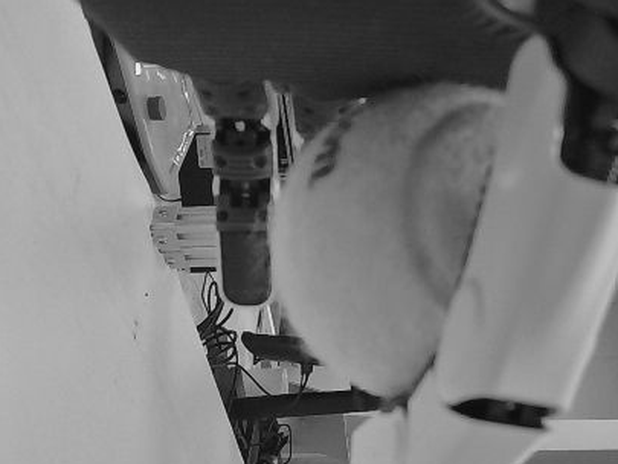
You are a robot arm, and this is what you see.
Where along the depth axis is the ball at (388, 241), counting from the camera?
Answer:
It's roughly 101 millimetres from the lens.
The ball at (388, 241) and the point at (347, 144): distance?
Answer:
Roughly 16 millimetres in a straight line.
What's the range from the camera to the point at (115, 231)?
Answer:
633 millimetres, roughly.
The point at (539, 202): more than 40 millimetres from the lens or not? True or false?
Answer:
true
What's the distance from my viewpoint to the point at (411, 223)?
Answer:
99 millimetres, roughly.
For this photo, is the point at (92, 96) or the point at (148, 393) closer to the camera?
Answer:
Closer: the point at (92, 96)
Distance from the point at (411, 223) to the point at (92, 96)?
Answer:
About 545 millimetres.
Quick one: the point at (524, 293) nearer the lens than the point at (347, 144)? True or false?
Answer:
true
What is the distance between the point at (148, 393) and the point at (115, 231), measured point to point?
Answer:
roughly 177 millimetres
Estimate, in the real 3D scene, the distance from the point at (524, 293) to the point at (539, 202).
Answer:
Best guess: 12 millimetres.
